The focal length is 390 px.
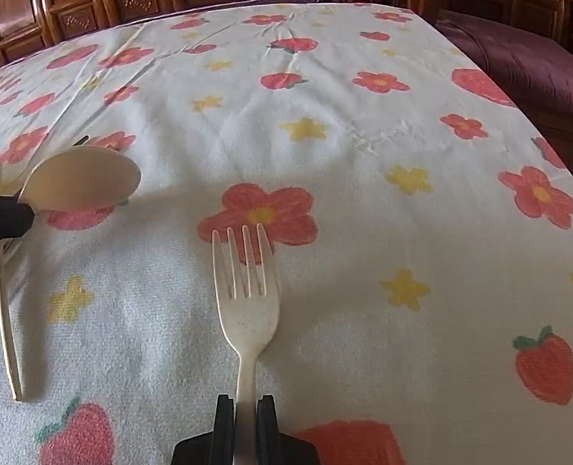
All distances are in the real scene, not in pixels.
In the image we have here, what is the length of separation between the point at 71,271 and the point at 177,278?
59 millimetres

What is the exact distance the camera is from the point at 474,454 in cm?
10.6

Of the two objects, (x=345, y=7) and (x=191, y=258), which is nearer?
(x=191, y=258)

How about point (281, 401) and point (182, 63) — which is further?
point (182, 63)

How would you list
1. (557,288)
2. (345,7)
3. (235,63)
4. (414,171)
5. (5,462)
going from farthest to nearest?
(345,7), (235,63), (414,171), (557,288), (5,462)

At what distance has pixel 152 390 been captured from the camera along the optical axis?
127mm

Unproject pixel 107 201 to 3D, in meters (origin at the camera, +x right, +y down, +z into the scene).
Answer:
(-0.093, -0.019, 0.189)

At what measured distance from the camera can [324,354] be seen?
136 mm

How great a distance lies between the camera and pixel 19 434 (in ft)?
0.365

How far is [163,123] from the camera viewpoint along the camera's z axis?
10.26 inches

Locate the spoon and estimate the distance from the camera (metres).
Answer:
[85, 181], 0.176 metres

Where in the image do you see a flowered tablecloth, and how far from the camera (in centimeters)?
[403,281], 15.8 centimeters

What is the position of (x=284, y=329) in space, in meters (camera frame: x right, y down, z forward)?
(-0.001, 0.037, 0.144)

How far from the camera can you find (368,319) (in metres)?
0.146

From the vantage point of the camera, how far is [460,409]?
0.118 metres

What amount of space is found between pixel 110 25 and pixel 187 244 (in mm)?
1242

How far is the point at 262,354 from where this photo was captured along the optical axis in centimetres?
13.6

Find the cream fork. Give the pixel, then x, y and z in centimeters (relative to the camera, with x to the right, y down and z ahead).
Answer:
[247, 294], at (-1.5, 2.5, 15.2)

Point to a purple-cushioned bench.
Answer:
(553,75)

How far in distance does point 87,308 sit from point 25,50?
142.3cm

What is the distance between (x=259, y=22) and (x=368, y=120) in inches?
11.41
